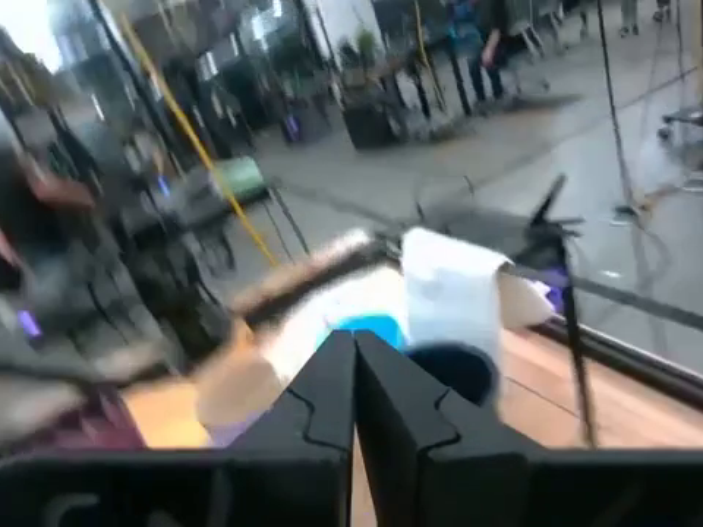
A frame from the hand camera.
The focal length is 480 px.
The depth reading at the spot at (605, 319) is 1.88 m.
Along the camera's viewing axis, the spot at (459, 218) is 1.39 m out.
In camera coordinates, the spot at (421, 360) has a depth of 0.41 m.
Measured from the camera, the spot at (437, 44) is 5.15 m away.
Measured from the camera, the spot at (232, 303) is 0.91 m away.
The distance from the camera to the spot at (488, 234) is 1.24 m.
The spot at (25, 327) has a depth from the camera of 1.07 m.
